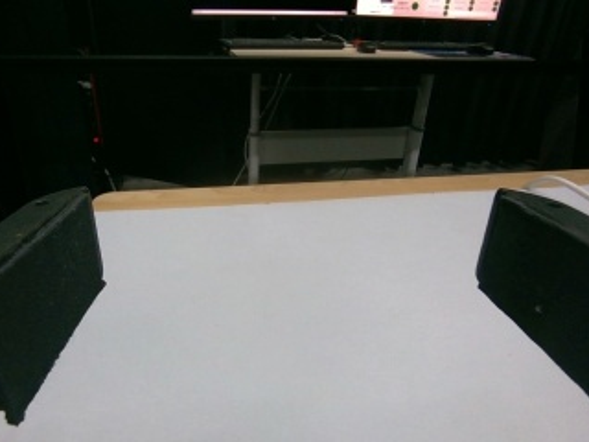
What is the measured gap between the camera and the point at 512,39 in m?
2.398

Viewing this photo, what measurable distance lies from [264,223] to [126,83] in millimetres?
1859

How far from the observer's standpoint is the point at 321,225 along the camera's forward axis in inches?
16.28

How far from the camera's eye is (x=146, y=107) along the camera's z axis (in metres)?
1.970

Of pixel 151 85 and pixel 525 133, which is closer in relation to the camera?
pixel 151 85

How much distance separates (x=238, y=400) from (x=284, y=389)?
2.7 cm

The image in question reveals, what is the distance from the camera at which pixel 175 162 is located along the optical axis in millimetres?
2074

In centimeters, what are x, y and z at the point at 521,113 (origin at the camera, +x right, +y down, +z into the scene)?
(147.6, -70.4, 273.5)

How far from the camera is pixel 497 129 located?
2.756 m

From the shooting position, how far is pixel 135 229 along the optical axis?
386 millimetres

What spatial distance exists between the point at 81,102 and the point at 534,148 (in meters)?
2.827

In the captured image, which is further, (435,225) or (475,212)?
(475,212)

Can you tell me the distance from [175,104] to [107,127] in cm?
43.5

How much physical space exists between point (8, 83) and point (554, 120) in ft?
9.398

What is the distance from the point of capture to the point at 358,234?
402mm

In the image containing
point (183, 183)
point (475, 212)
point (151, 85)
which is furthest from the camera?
point (183, 183)

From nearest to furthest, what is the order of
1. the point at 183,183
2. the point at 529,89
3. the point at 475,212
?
the point at 475,212
the point at 183,183
the point at 529,89

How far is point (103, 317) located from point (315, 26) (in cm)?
170.7

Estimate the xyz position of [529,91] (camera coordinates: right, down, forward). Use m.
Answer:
(1.492, -0.830, 2.680)

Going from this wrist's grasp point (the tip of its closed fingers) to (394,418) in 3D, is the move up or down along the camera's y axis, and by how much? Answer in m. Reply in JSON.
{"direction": "down", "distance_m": 0.104}

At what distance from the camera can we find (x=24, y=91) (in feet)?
3.955

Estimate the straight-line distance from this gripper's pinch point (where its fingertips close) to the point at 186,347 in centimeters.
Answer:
17.6

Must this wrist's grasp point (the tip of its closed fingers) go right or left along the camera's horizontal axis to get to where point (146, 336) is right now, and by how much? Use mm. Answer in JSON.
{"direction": "left", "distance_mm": 99}

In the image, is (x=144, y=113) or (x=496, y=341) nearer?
(x=496, y=341)

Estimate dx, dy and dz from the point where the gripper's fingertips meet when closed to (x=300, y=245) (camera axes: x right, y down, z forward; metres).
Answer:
(0.005, 0.021, 0.264)

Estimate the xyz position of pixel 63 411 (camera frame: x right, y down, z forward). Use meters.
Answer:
(-0.125, 0.103, 0.204)

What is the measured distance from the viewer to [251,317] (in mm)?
283
